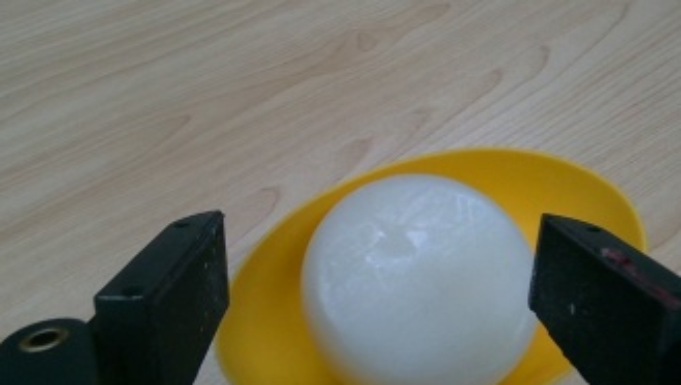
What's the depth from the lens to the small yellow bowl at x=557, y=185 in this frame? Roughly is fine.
I'd say 15 cm.
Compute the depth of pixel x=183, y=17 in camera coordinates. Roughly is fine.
It's roughly 27 cm from the lens.
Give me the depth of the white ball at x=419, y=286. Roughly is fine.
11 cm from the camera.
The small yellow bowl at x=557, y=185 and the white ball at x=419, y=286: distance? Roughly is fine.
approx 7 cm
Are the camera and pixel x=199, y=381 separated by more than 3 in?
yep
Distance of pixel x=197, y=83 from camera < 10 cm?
nope
